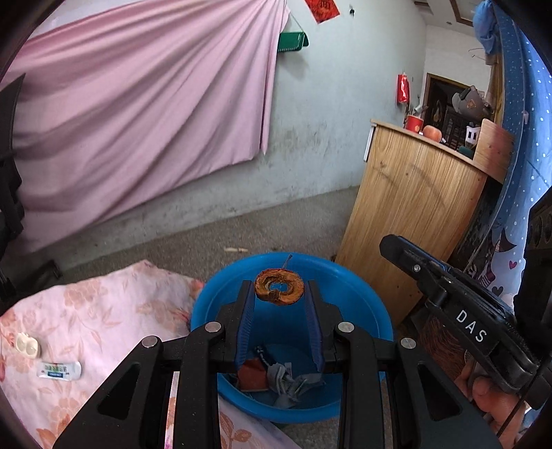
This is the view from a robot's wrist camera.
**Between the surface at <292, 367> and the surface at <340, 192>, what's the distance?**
~1770 mm

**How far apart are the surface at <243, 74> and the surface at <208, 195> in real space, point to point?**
~676 mm

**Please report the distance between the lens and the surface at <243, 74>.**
~792 mm

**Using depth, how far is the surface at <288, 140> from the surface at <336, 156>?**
~611 mm

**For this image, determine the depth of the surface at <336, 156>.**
~1704 mm

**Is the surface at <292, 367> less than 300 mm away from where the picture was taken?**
nope

